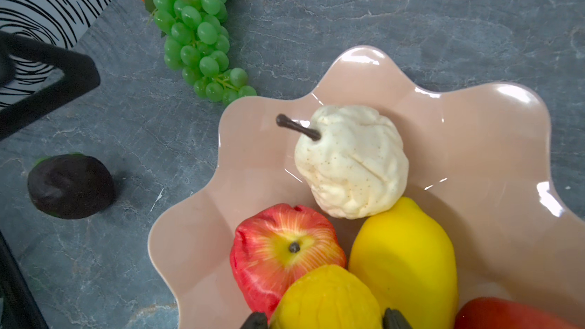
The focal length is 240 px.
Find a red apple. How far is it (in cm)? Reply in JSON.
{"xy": [285, 241], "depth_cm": 13.0}
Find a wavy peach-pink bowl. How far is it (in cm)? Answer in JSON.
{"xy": [533, 256], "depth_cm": 12.6}
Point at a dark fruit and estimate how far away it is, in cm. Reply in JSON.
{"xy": [70, 183], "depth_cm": 22.3}
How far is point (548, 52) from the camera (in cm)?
19.4
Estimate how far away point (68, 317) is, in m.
0.235
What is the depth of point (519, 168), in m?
0.130
